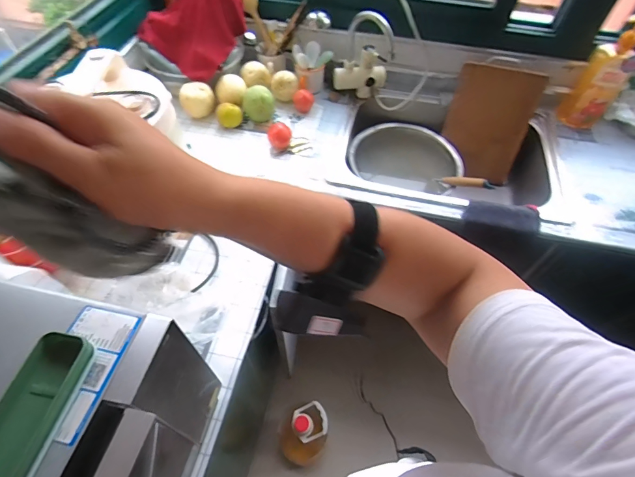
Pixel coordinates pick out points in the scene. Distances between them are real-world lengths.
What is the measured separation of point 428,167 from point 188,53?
2.510 ft

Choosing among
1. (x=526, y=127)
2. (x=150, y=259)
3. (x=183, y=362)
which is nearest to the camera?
(x=150, y=259)

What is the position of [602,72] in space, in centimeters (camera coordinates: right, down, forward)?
(73.4, -42.7, 93.1)

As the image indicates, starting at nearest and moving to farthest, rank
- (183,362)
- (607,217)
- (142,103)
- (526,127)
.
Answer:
(183,362) → (142,103) → (607,217) → (526,127)

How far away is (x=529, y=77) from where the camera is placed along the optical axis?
1.007 meters

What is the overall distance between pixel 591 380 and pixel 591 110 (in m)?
1.153

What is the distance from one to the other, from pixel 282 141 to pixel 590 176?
2.623ft

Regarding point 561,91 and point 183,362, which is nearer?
point 183,362

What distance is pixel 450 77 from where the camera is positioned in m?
1.083

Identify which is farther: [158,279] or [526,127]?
[526,127]

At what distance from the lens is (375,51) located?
1.029 m

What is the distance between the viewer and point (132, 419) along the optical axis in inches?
13.14

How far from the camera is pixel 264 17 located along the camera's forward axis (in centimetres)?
115.5

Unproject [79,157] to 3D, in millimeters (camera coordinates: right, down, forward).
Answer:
(-119, -40, 184)

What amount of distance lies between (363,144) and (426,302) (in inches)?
38.03

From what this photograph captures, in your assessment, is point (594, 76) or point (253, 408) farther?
point (253, 408)

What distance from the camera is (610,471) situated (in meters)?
0.158

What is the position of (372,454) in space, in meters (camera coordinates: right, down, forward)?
(0.185, 0.722, 1.190)

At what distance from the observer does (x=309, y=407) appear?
40.41 inches

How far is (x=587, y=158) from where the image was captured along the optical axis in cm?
96.1

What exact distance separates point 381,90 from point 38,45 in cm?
88.0

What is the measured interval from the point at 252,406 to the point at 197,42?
3.605 ft

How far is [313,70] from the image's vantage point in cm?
108.7
